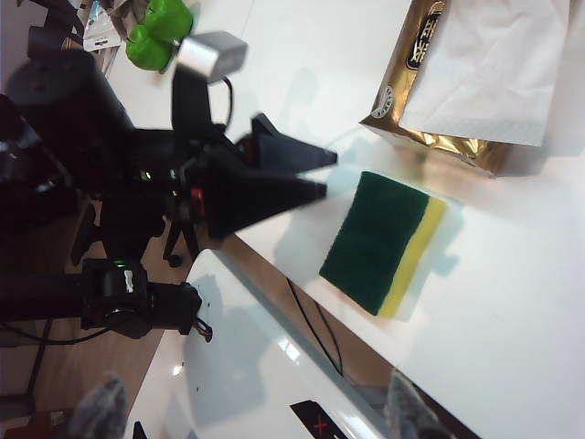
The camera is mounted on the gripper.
[request] How far ahead, along the approach direction, is the sponge from the gripper fingers?
1: 21.5 centimetres
2: 45.2 centimetres
[reply] 1
[request] Where's the sponge relative to the claw, left or right?
1: right
2: left
[reply] 1
